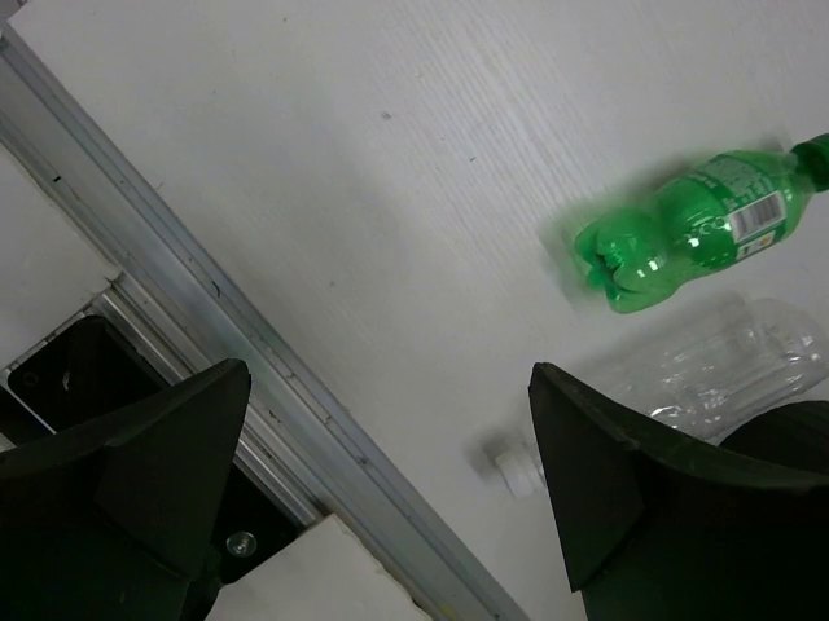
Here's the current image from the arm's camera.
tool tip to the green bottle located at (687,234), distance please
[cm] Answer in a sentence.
Measured from the fingertips, the green bottle located at (687,234) is 21.2 cm away.
